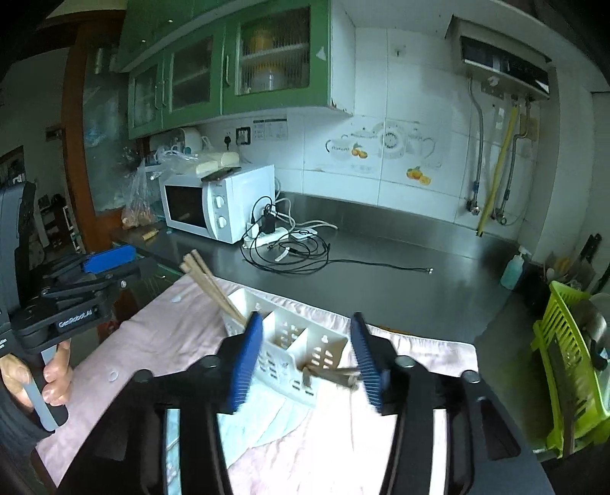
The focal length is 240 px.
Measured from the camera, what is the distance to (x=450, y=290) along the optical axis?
62.3cm

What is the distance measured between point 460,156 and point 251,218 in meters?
0.815

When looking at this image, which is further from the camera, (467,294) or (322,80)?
(467,294)

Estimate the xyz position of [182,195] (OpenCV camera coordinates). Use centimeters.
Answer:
(-48.2, -25.2, 81.9)

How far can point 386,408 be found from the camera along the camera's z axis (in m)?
0.070

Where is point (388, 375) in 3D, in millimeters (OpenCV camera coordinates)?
(33, 45, 79)

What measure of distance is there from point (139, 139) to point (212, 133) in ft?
1.647

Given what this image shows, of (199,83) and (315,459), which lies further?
(199,83)

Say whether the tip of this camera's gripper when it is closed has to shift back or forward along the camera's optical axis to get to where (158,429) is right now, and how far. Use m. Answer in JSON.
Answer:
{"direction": "back", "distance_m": 0.076}

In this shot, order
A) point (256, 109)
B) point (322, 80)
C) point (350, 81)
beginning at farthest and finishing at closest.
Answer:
point (350, 81) > point (256, 109) > point (322, 80)

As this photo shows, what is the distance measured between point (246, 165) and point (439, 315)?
0.850 metres

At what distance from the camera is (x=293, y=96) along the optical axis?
0.528 metres

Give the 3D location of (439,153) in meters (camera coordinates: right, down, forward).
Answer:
(0.499, -0.390, 0.699)

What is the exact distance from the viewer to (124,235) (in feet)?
3.013

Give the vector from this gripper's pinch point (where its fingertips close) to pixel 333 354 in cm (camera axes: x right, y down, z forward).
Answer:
(3.9, 9.5, 17.6)

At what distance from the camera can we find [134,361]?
0.358 m

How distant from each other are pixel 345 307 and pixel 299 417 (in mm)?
308

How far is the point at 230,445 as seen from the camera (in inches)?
10.18

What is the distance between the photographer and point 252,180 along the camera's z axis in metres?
0.807

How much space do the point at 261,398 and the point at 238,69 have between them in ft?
2.848

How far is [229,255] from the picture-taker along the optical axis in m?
0.770

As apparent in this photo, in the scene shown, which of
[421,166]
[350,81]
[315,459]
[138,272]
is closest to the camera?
[138,272]

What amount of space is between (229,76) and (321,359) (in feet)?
2.654

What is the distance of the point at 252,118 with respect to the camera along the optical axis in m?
0.912

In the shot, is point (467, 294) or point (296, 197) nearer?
point (467, 294)

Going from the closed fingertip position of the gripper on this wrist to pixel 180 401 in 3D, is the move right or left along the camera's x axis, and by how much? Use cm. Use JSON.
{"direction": "left", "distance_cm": 4.3}

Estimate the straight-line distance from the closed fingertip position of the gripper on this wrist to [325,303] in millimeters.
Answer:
462
